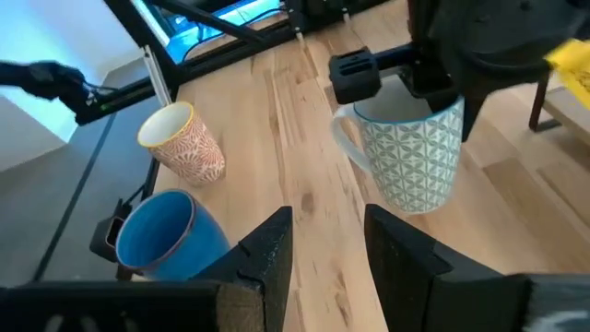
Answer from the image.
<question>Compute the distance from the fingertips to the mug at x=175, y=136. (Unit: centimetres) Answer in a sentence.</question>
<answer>Distance is 31.9 cm.</answer>
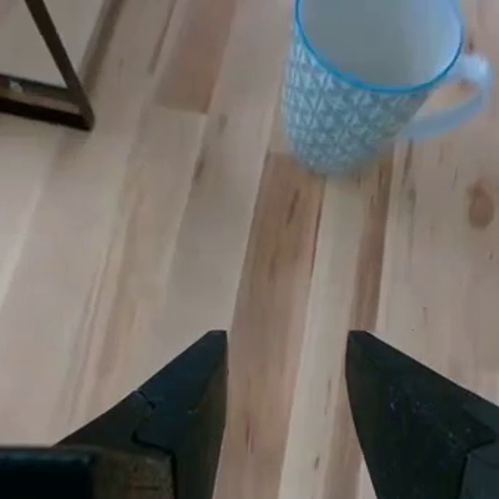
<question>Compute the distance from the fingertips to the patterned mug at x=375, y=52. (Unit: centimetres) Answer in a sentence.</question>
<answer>Distance is 21.8 cm.</answer>
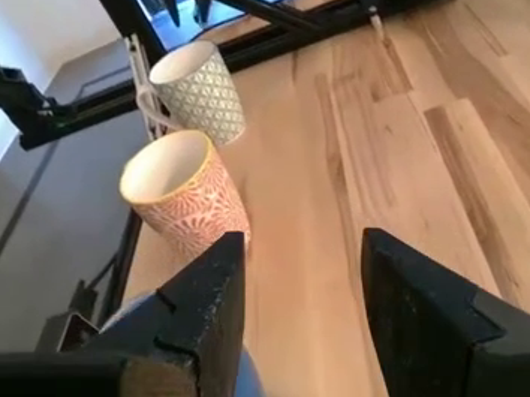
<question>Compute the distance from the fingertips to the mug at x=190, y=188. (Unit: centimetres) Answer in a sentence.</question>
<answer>Distance is 27.1 cm.</answer>
